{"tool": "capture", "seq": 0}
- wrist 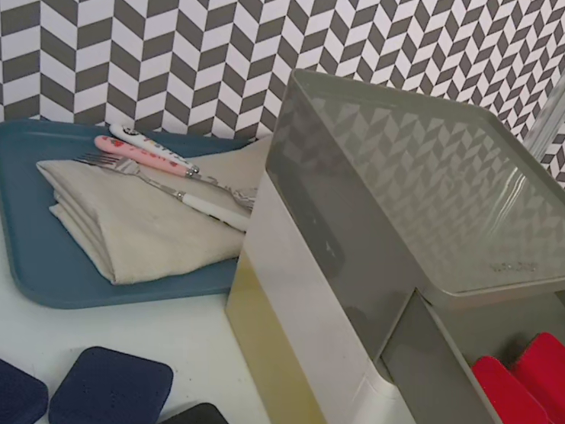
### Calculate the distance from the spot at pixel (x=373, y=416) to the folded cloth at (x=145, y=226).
27.6 cm or so.

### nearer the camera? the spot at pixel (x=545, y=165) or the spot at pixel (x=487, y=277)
Pretty sure it's the spot at pixel (x=487, y=277).

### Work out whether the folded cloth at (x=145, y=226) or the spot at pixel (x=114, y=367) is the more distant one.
The folded cloth at (x=145, y=226), it's more distant.

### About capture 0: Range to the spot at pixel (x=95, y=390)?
39.4 cm.

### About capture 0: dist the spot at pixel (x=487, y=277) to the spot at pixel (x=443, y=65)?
45.5 cm

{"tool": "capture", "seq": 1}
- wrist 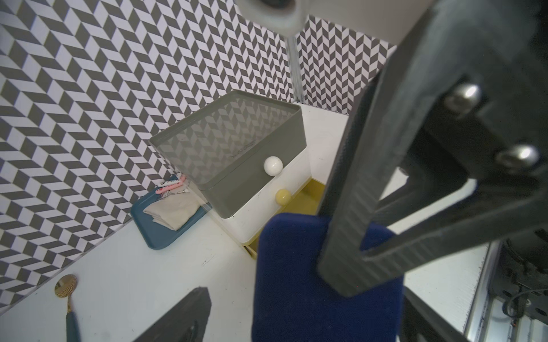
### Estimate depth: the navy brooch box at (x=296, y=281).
About 7.9 cm from the camera.

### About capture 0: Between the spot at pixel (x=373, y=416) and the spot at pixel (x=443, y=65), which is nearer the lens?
The spot at pixel (x=373, y=416) is closest.

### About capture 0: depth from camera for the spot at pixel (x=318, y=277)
Looks like 33.0 cm.

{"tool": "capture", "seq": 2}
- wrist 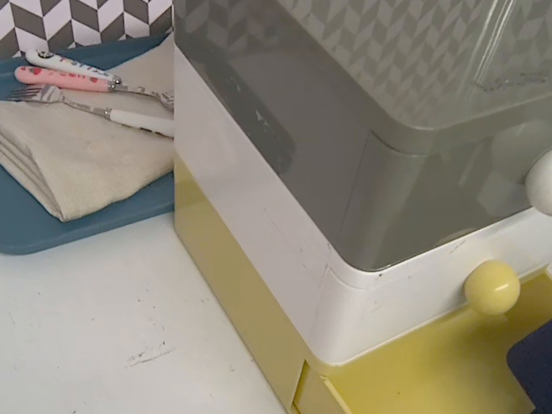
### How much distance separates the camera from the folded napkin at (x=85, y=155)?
I'd estimate 45.7 cm.

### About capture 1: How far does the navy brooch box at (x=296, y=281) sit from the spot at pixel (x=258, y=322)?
Somewhere around 2.3 cm.

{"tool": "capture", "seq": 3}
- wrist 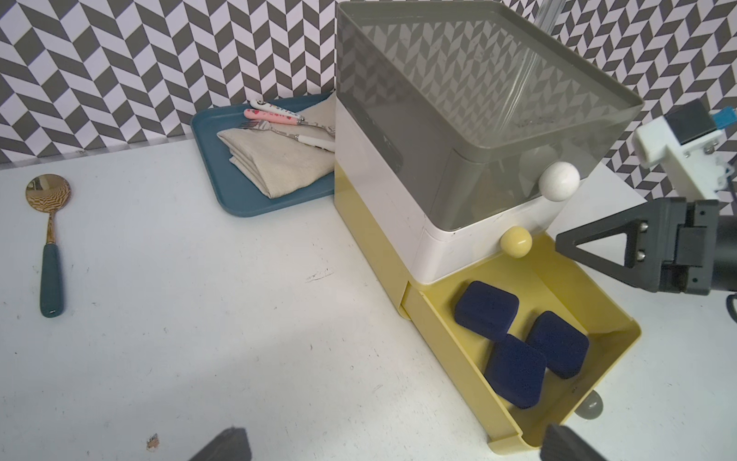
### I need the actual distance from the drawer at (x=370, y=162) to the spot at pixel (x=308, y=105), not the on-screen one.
Looks like 30.6 cm.

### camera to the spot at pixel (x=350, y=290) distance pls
It's roughly 36.6 cm from the lens.

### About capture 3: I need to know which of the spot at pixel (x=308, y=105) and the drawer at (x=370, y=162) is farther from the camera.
The spot at pixel (x=308, y=105), I'd say.

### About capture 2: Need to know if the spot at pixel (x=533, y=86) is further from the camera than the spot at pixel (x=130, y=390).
no

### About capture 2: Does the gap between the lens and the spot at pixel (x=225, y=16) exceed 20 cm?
yes

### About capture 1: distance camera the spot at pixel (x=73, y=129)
Depth: 41.6 cm.

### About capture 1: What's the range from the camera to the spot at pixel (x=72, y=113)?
40.4 cm.

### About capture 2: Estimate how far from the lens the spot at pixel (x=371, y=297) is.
Depth: 27.7 cm.

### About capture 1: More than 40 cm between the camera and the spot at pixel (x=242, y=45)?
yes

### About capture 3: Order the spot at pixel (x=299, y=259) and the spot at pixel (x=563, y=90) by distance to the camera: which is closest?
The spot at pixel (x=563, y=90) is in front.

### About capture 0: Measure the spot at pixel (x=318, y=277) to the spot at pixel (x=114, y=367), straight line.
The distance is about 17.0 cm.

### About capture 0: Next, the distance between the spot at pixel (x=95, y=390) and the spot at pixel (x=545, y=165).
My estimate is 72.2 cm.

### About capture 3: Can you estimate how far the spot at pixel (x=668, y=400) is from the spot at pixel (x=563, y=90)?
The distance is about 35.2 cm.

